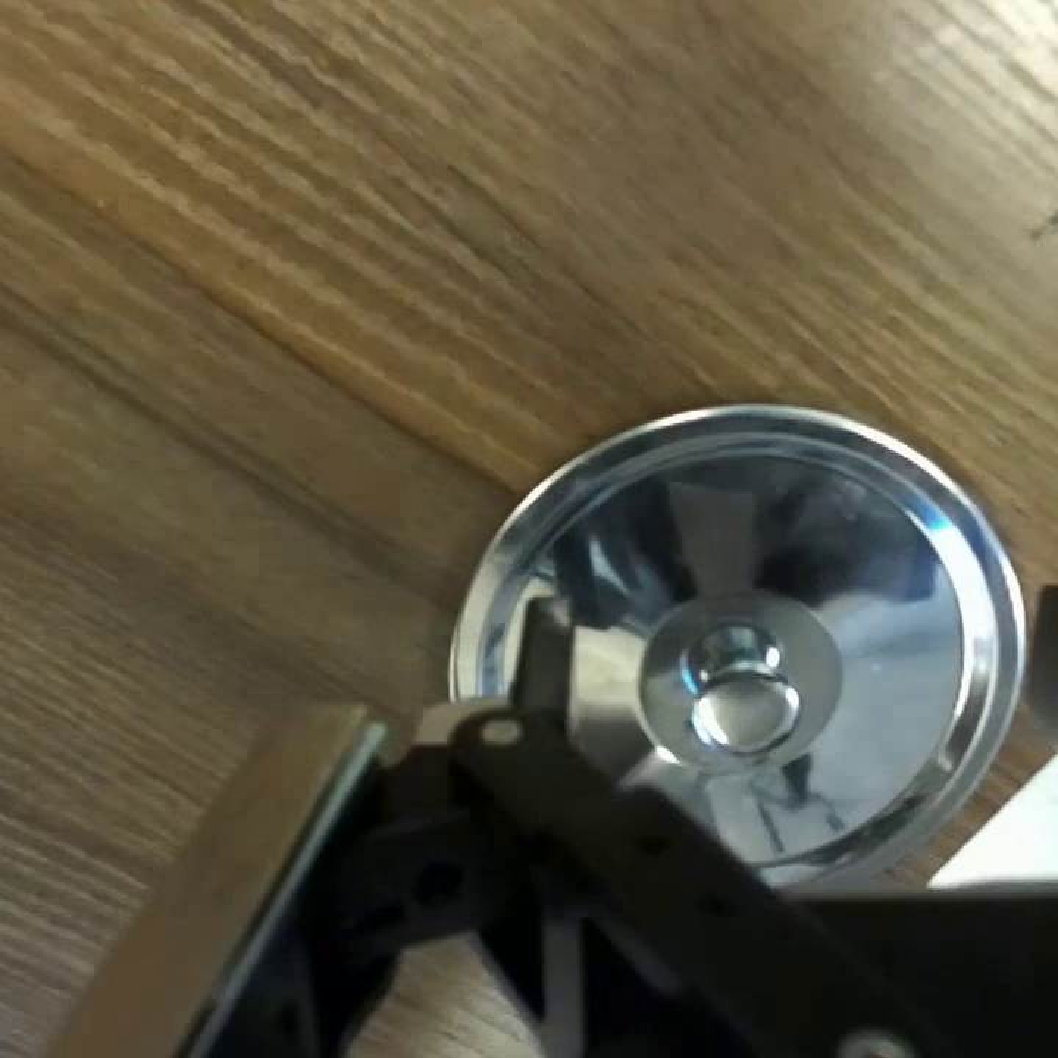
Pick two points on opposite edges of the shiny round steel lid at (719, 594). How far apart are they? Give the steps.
True size ~ 9.2 cm
Edge pixels: (536, 488), (994, 754)
Size in pixels = sqrt((994 - 536)**2 + (754 - 488)**2) = 530 px
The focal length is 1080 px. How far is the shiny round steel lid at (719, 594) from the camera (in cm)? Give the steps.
Depth = focal length * true size / size in pixels = 1080 * 9.2 / 530 = 18.7 cm
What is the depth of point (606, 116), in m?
0.15
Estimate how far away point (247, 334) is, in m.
0.16
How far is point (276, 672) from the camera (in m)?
0.18
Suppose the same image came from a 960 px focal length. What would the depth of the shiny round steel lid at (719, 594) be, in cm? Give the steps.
Depth = focal length * true size / size in pixels = 960 * 9.2 / 530 = 16.7 cm
